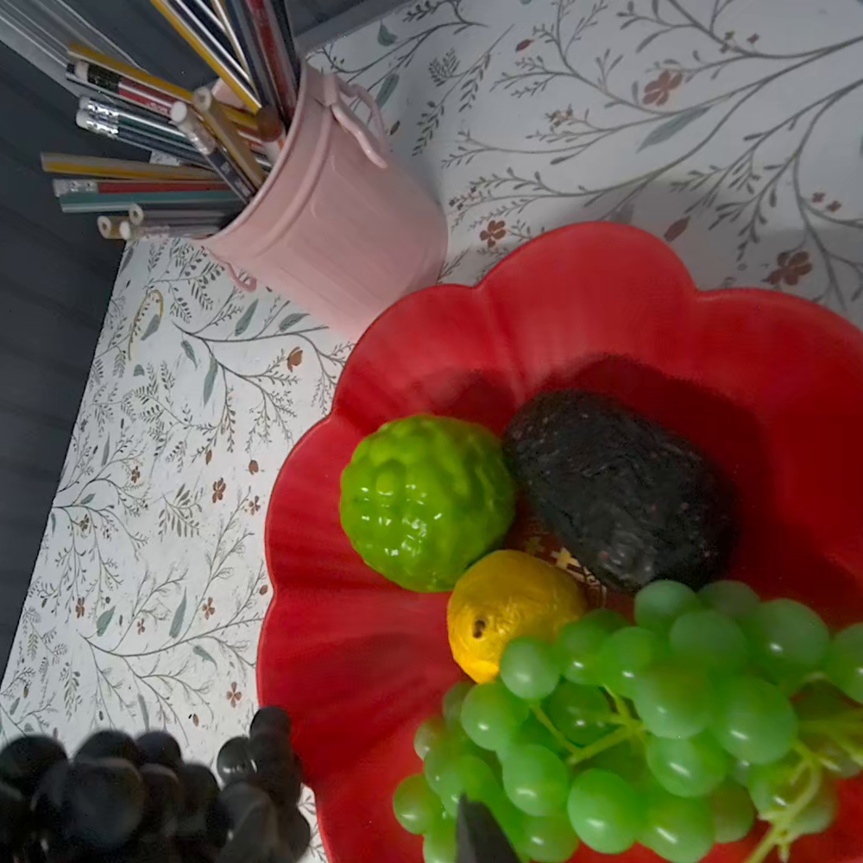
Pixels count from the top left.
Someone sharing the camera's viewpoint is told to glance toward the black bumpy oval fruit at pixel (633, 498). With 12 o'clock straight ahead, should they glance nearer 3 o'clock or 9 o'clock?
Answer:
3 o'clock.
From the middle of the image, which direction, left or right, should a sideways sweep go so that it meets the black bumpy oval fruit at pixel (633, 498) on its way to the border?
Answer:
Right.
